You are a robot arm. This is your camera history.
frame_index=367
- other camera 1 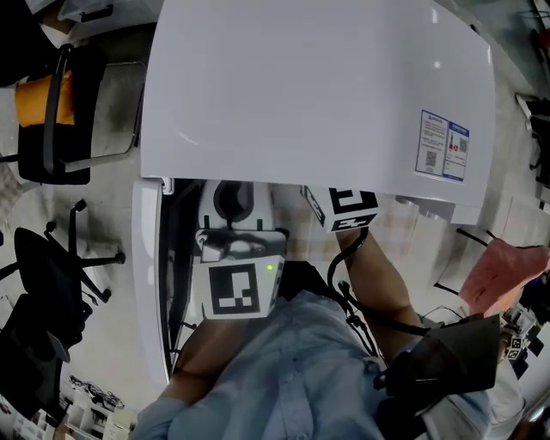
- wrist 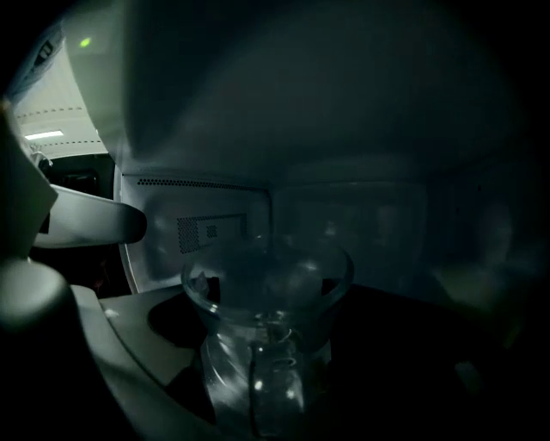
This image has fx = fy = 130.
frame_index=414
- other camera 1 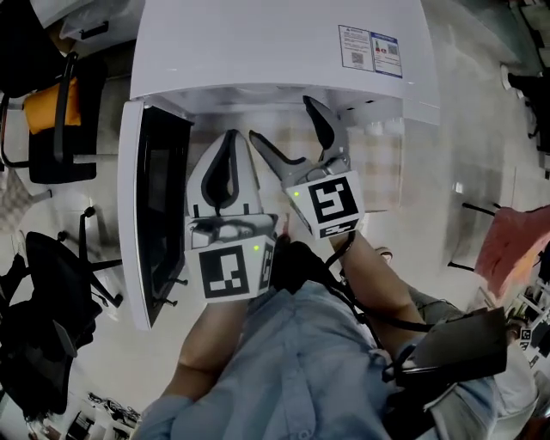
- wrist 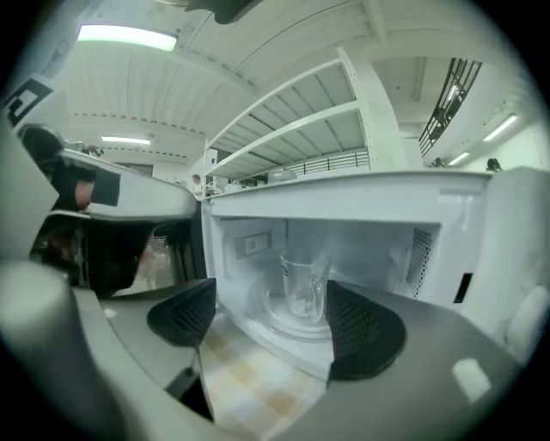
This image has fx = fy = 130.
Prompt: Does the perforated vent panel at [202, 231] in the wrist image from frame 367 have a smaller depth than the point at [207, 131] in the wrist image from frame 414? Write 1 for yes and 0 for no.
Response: 1

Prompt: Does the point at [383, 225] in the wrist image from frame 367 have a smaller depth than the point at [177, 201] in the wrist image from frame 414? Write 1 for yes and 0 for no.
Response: 0

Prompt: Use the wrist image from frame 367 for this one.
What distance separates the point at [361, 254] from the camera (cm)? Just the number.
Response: 19.0

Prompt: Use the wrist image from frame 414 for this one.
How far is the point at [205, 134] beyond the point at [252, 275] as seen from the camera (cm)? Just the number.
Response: 251.9

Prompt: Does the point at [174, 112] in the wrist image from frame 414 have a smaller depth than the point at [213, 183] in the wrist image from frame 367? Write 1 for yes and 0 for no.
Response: 0

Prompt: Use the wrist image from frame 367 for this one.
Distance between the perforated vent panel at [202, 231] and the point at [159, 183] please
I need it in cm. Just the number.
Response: 9.8

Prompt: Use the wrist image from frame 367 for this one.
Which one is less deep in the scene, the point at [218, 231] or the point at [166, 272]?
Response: point at [166, 272]

